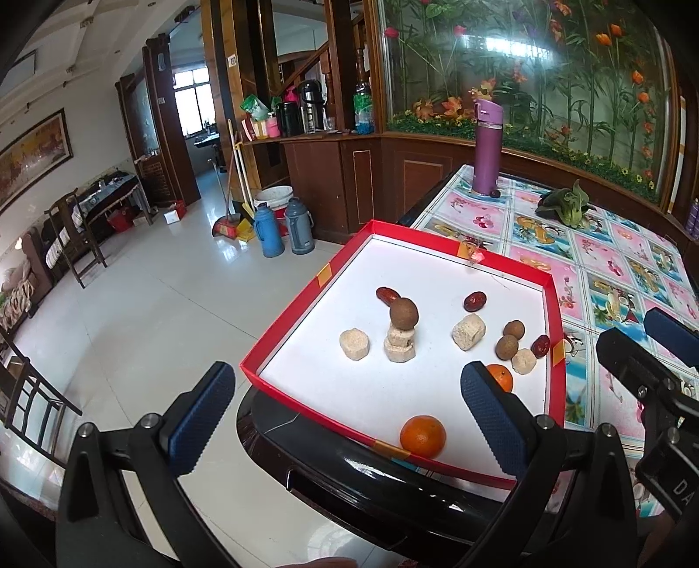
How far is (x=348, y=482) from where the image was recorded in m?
0.158

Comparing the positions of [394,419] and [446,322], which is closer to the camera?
[394,419]

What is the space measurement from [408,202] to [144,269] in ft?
7.290

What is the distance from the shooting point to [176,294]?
1.577 m

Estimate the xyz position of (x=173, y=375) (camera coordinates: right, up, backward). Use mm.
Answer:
(-870, -442, -1094)

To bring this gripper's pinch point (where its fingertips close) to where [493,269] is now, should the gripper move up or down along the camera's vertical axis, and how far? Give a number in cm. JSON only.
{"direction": "up", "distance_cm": 5.9}

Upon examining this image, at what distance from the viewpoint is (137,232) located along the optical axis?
102.49 inches

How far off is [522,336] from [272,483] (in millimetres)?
946

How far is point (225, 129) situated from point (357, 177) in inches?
46.91

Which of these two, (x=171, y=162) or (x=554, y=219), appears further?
(x=171, y=162)

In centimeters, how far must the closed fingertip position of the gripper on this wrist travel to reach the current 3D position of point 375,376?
9.9

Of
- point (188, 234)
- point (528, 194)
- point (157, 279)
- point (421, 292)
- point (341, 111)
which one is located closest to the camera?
point (421, 292)

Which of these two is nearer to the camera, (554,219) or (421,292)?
(421,292)

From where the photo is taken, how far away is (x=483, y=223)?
435mm

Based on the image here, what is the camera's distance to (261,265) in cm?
172.7

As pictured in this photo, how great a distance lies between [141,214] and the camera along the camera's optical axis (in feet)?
9.348

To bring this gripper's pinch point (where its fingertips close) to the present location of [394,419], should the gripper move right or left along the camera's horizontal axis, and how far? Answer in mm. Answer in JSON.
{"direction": "right", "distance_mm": 37}

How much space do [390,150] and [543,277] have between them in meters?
1.344

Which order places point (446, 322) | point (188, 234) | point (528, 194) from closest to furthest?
point (446, 322), point (528, 194), point (188, 234)

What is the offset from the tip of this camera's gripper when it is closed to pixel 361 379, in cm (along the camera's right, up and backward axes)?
(1.3, -4.2, -8.6)

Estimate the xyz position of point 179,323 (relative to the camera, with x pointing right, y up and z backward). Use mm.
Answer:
(-995, -211, -1366)

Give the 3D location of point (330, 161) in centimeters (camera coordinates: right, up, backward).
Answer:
(-9.0, 73.0, -142.6)

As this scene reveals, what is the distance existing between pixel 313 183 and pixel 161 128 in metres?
2.521

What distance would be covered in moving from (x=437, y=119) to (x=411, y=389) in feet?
4.734

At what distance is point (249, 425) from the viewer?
0.681ft

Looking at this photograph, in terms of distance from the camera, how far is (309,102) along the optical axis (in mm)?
1463

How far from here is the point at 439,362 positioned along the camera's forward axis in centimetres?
22.3
